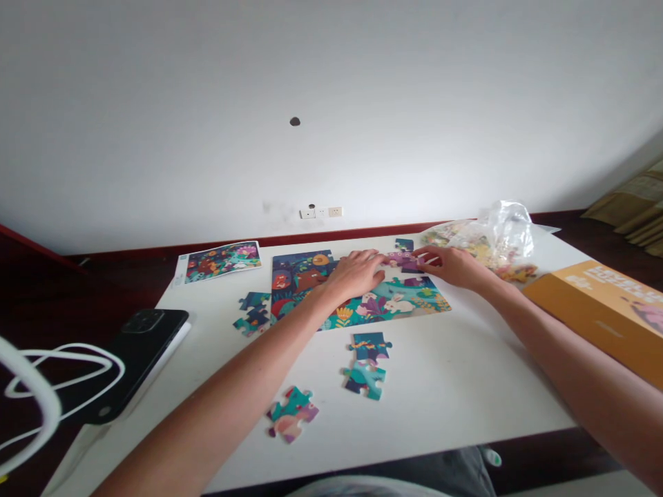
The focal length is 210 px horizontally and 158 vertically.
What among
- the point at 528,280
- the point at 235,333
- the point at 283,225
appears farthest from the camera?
the point at 283,225

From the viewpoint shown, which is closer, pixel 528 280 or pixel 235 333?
pixel 235 333

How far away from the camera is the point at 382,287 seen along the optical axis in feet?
1.343

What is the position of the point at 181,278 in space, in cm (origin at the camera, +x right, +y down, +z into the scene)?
(-31.8, 8.5, 46.7)

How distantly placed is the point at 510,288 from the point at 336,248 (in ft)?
1.102

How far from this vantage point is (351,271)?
0.378 metres

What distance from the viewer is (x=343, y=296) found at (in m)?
0.336

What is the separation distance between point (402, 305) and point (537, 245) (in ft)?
1.186

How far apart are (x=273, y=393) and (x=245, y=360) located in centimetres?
6.4

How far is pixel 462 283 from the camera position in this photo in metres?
0.338

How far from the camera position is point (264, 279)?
0.449 meters

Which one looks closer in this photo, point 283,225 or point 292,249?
point 292,249

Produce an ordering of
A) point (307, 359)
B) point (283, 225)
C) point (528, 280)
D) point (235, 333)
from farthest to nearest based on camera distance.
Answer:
point (283, 225)
point (528, 280)
point (235, 333)
point (307, 359)

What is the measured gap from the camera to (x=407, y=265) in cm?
43.7

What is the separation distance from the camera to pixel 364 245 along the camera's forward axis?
52.4 cm

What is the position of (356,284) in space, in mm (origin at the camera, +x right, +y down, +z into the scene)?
(43, 80, 356)

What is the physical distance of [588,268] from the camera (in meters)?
0.352

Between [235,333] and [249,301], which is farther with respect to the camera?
[249,301]

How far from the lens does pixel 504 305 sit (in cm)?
29.2

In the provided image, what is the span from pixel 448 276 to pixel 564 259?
1.008 ft

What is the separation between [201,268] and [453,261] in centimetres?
51.4

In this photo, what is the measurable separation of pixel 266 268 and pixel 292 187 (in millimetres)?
983

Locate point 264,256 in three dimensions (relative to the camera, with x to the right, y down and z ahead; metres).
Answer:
(-0.154, 0.024, 0.506)
